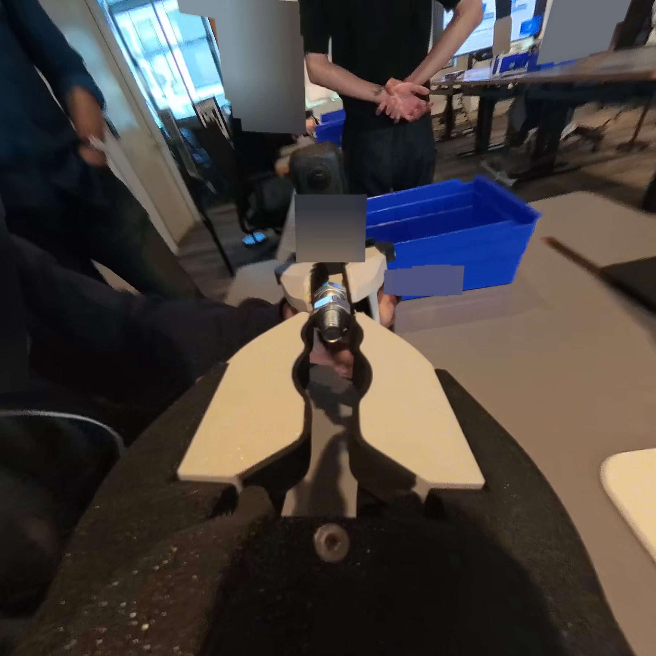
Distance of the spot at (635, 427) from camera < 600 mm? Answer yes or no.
yes
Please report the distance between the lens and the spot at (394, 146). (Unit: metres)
1.147 m
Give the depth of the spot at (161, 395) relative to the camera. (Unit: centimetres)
36.7 cm
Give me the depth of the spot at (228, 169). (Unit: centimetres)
187.7 cm
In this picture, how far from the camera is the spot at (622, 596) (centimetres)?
18.2 cm
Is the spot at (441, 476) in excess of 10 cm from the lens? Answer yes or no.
no
